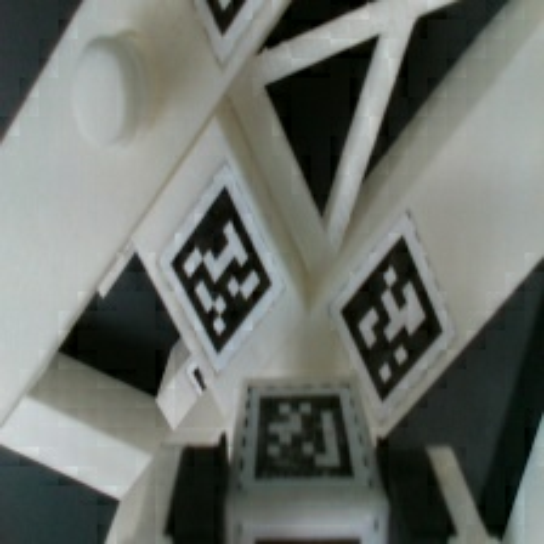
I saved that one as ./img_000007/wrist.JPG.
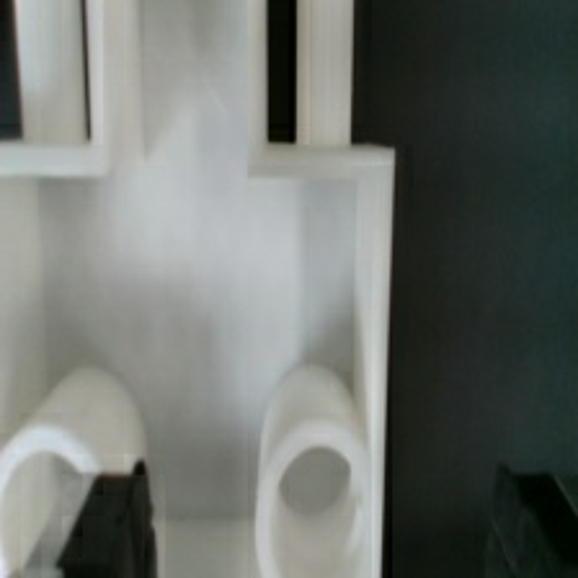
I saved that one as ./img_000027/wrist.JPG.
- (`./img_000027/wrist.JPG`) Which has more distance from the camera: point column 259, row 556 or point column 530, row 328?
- point column 530, row 328
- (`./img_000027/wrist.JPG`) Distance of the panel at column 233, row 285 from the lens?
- 127 mm
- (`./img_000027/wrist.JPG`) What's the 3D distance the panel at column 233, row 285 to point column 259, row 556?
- 46 mm
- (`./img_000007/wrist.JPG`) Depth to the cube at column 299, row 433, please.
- 82 mm
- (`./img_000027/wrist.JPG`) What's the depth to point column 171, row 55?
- 119 mm
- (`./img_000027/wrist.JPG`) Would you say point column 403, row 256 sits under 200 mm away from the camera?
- yes
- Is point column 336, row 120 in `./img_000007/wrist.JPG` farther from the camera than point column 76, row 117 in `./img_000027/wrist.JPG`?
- yes
